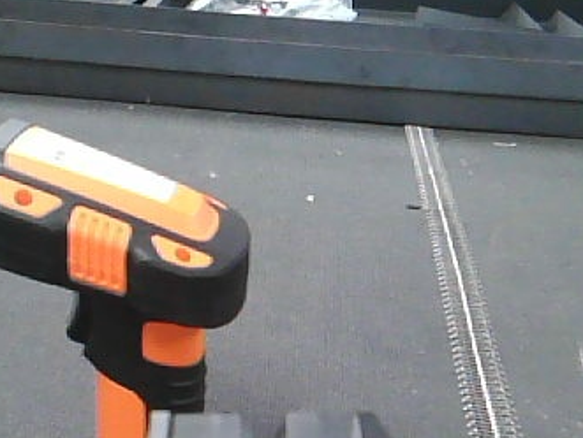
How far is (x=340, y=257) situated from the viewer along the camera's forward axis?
0.660 meters

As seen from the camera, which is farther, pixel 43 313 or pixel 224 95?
pixel 224 95

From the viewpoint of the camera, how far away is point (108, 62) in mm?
953

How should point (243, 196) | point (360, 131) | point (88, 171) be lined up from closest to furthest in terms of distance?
point (88, 171) → point (243, 196) → point (360, 131)

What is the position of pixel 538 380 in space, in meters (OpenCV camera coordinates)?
(0.148, 0.098, 0.532)

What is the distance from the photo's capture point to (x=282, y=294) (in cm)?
60.8

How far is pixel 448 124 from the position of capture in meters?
0.943

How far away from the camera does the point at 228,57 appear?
0.941m

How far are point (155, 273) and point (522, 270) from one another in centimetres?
41.8

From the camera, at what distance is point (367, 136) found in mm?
906

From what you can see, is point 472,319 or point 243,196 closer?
point 472,319

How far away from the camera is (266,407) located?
49.1 centimetres

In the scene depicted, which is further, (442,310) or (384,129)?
(384,129)

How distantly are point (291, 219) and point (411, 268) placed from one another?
11.8cm

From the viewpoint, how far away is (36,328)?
1.797 feet

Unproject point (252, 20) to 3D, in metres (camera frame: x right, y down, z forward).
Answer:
(-0.052, -0.265, 1.167)

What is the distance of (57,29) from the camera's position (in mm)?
941

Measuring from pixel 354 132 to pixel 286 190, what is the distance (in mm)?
175

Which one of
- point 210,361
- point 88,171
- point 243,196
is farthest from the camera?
point 243,196

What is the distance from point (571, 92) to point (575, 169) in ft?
0.353

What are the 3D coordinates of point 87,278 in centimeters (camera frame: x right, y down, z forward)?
(-7.2, 2.1, 30.6)

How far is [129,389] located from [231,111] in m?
0.644

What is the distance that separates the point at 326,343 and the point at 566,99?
0.492m
